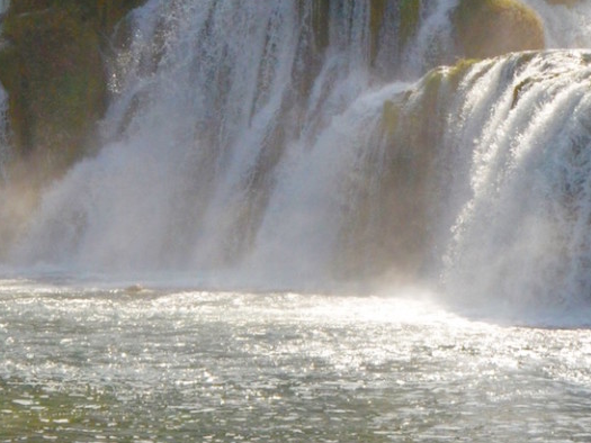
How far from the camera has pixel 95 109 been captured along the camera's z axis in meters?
37.7

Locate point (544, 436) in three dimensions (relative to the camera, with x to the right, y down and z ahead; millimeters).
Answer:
(2156, 1870, 16420)

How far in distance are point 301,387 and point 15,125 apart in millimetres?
19037

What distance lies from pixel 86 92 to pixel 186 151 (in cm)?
251

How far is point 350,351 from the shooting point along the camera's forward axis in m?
22.3

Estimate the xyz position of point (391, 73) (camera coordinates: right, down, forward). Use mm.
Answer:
(1814, -2805, 35934)

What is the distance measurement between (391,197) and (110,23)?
1000 cm

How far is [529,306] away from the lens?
27432mm

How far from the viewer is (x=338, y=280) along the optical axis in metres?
31.4

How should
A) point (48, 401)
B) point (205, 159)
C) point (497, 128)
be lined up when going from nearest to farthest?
point (48, 401), point (497, 128), point (205, 159)

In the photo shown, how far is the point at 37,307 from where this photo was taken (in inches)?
1082

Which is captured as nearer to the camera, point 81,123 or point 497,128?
point 497,128

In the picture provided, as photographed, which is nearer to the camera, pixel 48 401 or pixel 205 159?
pixel 48 401

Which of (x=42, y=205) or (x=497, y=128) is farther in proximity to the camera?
(x=42, y=205)

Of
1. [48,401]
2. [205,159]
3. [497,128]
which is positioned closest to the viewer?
[48,401]

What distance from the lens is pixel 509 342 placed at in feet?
76.6

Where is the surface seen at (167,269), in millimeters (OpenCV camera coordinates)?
(-2295, 857, 34674)

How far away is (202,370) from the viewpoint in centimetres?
2065

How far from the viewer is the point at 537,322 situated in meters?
25.6

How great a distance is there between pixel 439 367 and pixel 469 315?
18.6ft

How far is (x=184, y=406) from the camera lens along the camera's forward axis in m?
18.2

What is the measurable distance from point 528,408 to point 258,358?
455 cm

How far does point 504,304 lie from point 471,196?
2.30m
